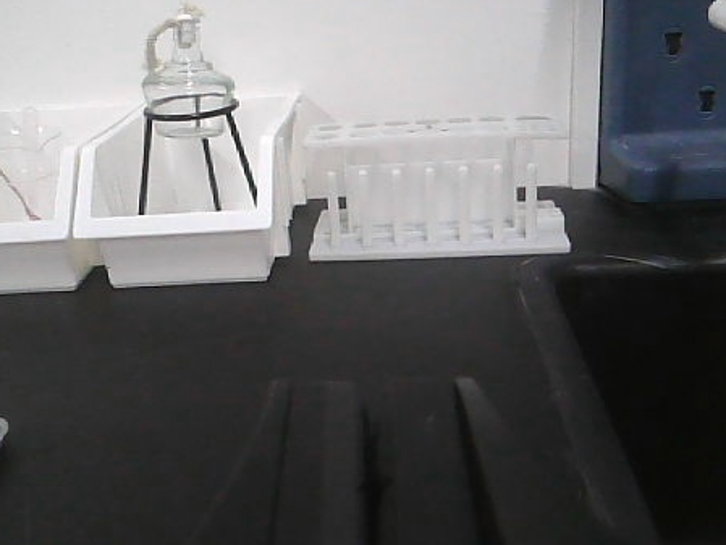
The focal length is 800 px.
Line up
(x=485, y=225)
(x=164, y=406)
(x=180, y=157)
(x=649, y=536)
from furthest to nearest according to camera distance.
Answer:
1. (x=180, y=157)
2. (x=485, y=225)
3. (x=164, y=406)
4. (x=649, y=536)

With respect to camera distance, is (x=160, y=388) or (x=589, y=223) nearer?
(x=160, y=388)

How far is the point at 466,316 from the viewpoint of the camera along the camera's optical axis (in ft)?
1.894

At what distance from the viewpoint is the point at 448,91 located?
0.801m

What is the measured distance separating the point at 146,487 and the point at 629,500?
243mm

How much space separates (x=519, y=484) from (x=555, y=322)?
18.95 inches

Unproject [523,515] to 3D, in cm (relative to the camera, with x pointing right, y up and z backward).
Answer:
(1.6, -2.5, -8.3)

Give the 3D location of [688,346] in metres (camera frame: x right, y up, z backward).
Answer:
(0.258, -0.059, -0.640)

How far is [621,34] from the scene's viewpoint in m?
0.746

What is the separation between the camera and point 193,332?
585 mm

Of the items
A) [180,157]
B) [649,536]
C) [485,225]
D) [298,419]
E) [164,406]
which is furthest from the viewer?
[180,157]

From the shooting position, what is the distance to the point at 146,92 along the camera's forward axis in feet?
2.260

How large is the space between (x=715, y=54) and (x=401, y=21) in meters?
0.299

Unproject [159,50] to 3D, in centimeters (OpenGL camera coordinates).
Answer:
(-19.6, 21.4, -76.3)

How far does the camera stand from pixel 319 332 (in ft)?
1.873

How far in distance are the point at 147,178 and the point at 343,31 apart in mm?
244

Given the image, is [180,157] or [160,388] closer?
[160,388]

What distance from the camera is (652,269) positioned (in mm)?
624

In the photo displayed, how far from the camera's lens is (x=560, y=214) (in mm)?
695

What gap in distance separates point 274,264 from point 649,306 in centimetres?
30.8

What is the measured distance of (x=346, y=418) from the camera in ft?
0.338

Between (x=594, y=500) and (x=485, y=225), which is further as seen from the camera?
(x=485, y=225)

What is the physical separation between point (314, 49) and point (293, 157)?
0.364ft
